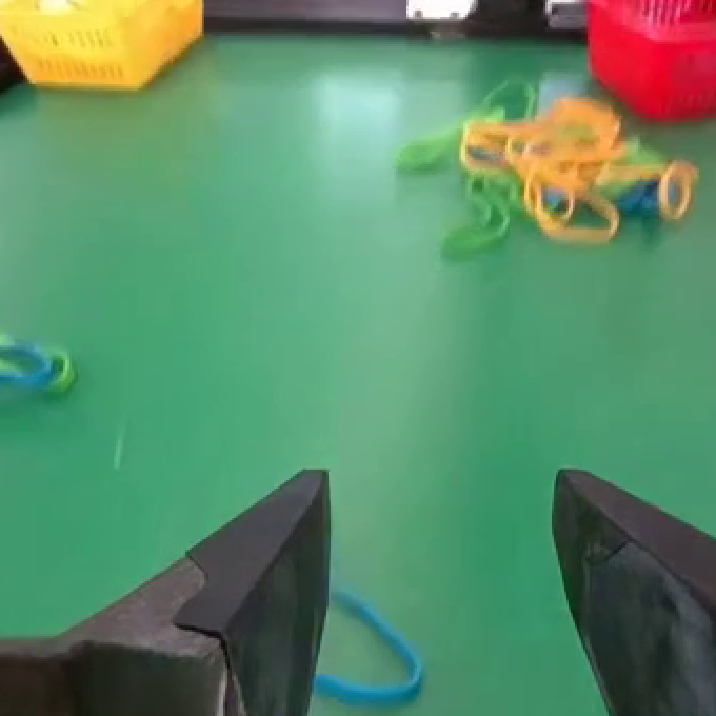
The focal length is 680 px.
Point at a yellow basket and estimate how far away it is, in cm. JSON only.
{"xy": [100, 45], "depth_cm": 46.8}
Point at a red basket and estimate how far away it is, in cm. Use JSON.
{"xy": [693, 60], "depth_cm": 39.7}
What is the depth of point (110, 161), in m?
0.417
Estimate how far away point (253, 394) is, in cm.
26.5
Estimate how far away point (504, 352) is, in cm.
27.8
